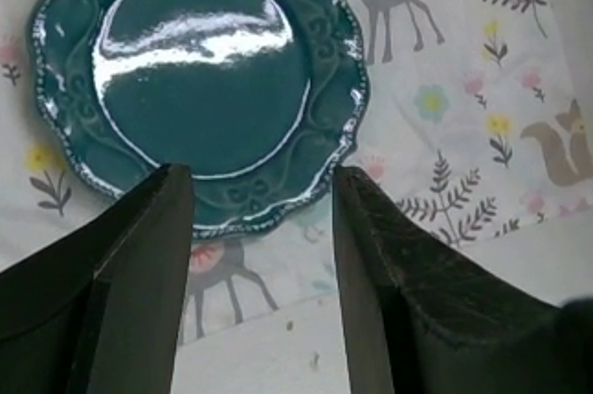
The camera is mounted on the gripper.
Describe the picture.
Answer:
A shiny dark teal plate sits on a white cloth printed with animals and flowers, with two dark gripper fingers in front of it.
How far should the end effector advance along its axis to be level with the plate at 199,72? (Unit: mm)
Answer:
202 mm more.
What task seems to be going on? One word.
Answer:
Grasping
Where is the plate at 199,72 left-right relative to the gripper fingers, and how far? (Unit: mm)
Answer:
My estimate is 45 mm to the left.
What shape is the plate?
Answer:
The plate is round with a scalloped edge.
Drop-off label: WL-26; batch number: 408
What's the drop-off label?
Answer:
It's WL-26.
